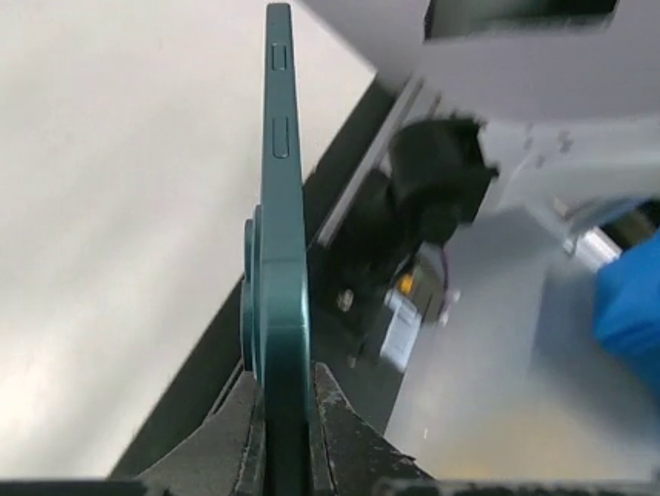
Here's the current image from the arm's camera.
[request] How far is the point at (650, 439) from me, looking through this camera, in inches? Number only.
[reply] 28.0
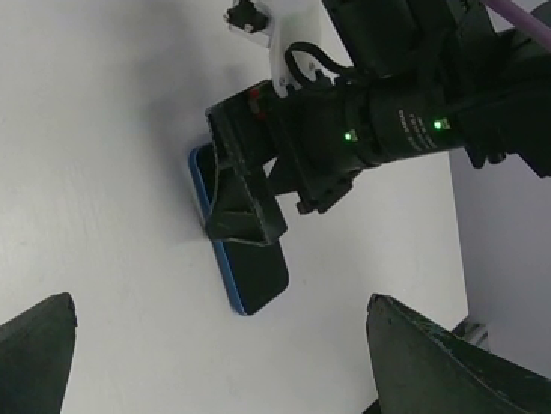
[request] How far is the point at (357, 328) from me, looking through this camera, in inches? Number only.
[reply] 25.0
